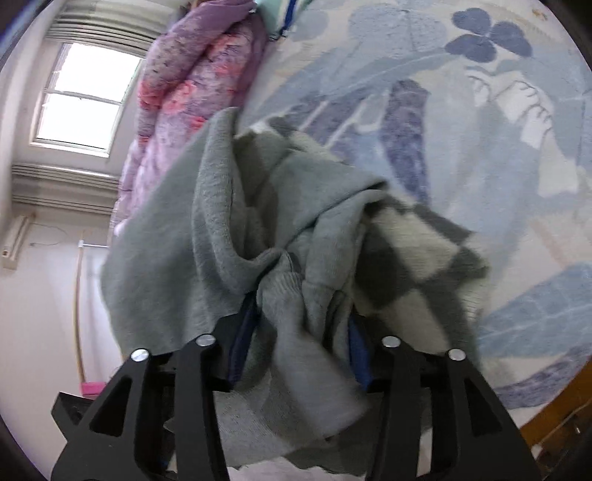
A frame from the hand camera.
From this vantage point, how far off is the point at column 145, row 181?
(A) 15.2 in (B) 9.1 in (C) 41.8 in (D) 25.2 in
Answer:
(D) 25.2 in
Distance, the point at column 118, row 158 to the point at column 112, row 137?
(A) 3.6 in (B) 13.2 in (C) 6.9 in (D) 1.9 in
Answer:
(B) 13.2 in
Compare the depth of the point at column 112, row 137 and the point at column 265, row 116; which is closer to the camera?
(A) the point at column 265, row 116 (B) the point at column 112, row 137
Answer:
(A) the point at column 265, row 116
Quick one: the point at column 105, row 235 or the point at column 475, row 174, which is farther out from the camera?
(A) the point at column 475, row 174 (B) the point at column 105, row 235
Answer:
(B) the point at column 105, row 235
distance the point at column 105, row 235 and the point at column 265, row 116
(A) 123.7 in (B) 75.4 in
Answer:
(A) 123.7 in
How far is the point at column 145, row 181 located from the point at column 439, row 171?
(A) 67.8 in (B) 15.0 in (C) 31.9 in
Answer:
(C) 31.9 in
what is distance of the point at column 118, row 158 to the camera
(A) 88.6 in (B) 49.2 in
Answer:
(A) 88.6 in
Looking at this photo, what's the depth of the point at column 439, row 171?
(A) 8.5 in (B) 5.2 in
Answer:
(A) 8.5 in
